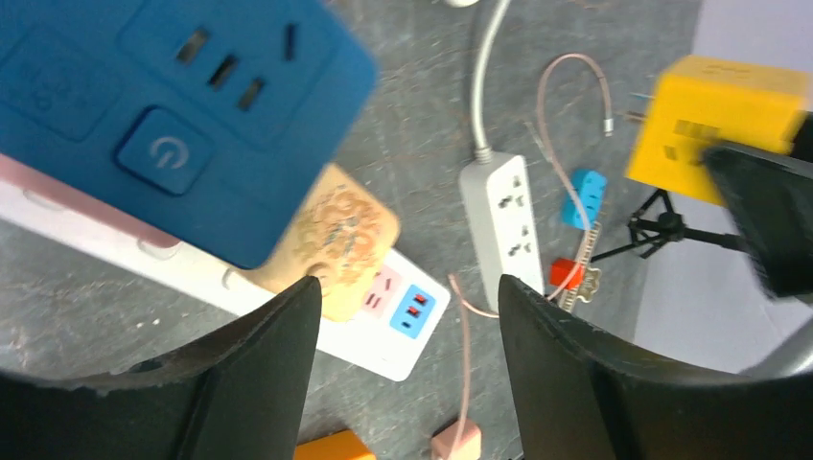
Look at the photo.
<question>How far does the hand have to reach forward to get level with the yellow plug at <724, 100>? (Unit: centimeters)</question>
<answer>~8.6 centimeters.</answer>
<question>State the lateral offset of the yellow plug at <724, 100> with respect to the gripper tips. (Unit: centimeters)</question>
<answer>14.6 centimeters to the right.</answer>
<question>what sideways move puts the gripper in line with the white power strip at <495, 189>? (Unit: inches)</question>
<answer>2.7 inches to the right.</answer>
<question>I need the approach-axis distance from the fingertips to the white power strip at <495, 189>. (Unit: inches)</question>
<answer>~6.0 inches.</answer>
